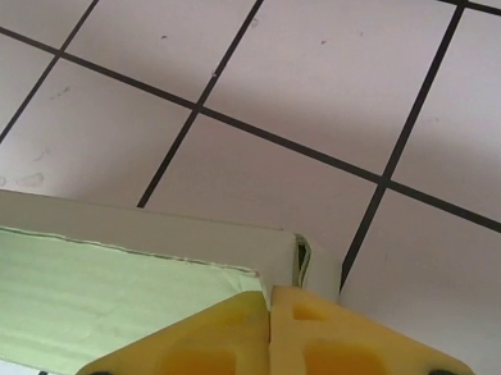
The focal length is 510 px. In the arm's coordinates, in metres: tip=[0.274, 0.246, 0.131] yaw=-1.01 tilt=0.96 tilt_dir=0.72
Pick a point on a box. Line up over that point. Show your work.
Box: pixel (42, 282)
Going straight down, the gripper lands at: (336, 360)
Error right in the picture ≈ -0.052 m
Error up in the picture ≈ 0.010 m
Picture right, in the arm's axes = (cos(yaw), sin(yaw)) = (cos(-1.01), sin(-1.01)) = (0.532, -0.847)
Picture up, in the arm's axes = (-sin(yaw), cos(yaw)) = (0.847, 0.532)
Move = error right × picture right + error up × picture up = -0.052 × (0.532, -0.847) + 0.010 × (0.847, 0.532) = (-0.019, 0.049) m
Goal = tip + move = (0.274, 0.246) + (-0.019, 0.049) = (0.255, 0.295) m
Length of the move = √((-0.019)² + 0.049²) = 0.053 m
Lined up before the move (within 0.02 m)? 0.053 ≥ 0.02, so no
